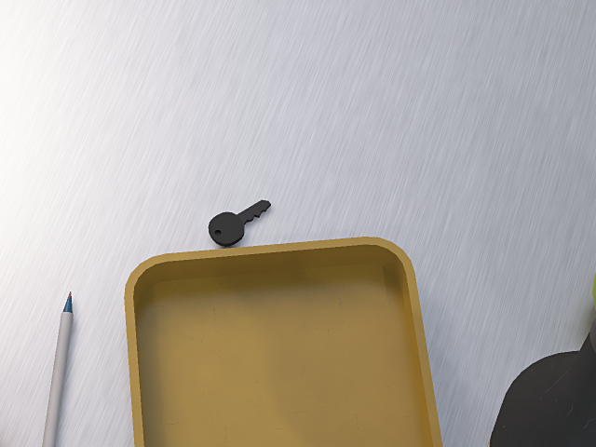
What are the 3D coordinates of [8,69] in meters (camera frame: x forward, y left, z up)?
(1.065, 0.179, 0.095)

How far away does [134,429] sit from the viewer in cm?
92.5

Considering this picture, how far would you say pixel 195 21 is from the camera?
108.6 centimetres

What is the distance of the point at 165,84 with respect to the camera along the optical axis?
3.487ft

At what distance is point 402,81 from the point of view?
1.069m

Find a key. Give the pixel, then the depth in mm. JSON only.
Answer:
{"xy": [234, 223], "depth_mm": 1014}

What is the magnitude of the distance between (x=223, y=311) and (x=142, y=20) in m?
0.211

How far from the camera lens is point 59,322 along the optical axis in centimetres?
98.4

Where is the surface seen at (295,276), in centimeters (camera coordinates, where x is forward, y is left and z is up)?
(99.9, 0.1, -3.1)

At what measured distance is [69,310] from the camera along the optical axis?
38.63 inches

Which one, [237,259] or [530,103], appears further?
[530,103]

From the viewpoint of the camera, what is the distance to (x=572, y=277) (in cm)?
100.7

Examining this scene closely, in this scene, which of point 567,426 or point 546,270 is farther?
point 546,270

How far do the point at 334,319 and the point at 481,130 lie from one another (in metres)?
0.159

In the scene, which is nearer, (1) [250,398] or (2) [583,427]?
(2) [583,427]

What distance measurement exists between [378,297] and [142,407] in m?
0.150

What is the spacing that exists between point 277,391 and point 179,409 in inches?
2.20

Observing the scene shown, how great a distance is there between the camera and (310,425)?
0.955 meters
